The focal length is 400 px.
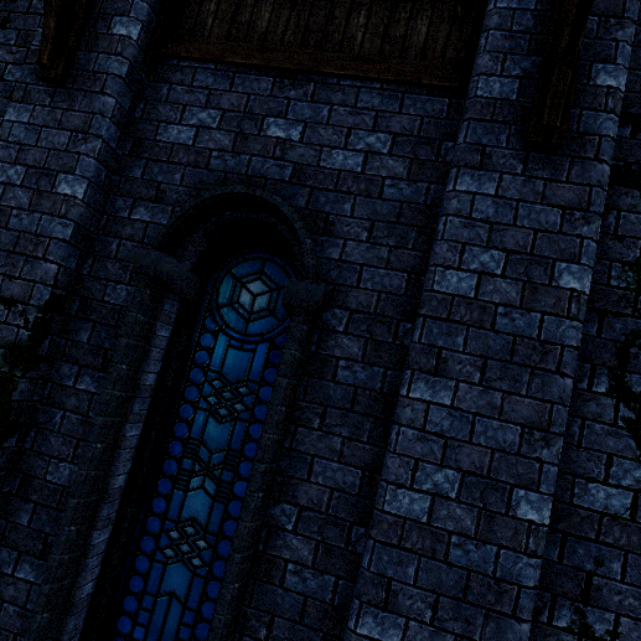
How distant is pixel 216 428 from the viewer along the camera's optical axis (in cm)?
345

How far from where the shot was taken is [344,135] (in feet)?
11.2

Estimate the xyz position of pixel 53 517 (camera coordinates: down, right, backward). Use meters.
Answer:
(1.56, -2.10, -3.02)

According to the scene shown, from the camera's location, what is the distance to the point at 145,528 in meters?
3.34

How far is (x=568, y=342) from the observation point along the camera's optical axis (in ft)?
8.30

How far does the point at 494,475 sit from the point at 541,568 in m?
0.77

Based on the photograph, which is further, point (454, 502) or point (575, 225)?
point (575, 225)

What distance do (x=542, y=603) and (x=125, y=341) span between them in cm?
340

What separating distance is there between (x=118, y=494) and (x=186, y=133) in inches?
122

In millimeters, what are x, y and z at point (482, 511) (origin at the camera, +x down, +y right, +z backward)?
(1188, 1007, -2375)

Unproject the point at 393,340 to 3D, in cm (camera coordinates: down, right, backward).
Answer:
(16, 55, -297)

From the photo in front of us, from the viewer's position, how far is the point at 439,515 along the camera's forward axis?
240cm

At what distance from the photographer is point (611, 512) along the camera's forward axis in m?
2.53

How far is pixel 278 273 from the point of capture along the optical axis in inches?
146

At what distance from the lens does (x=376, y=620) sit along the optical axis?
2.32 metres

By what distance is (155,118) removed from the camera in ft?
12.2

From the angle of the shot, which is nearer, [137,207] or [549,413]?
[549,413]

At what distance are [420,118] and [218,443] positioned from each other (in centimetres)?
321

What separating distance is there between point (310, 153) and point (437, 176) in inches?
41.5

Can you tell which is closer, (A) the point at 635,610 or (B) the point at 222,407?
(A) the point at 635,610

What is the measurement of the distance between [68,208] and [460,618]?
160 inches
